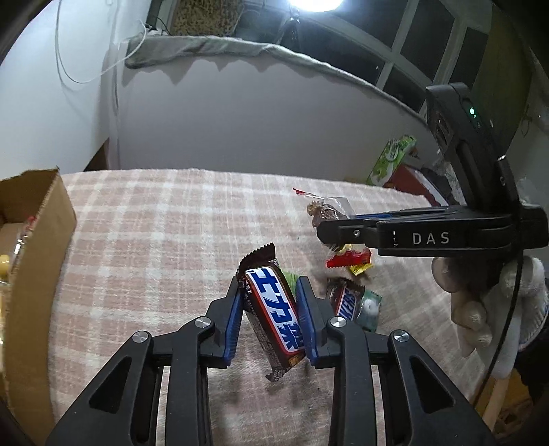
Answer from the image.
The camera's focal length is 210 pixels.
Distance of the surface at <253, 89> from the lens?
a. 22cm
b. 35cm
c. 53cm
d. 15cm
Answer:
c
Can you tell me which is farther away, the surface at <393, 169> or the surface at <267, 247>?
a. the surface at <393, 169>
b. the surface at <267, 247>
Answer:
a
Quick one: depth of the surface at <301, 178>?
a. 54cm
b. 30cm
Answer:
b
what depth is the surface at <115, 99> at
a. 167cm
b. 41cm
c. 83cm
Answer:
b
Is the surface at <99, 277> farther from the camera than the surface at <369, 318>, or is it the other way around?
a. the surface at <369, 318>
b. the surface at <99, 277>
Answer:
a
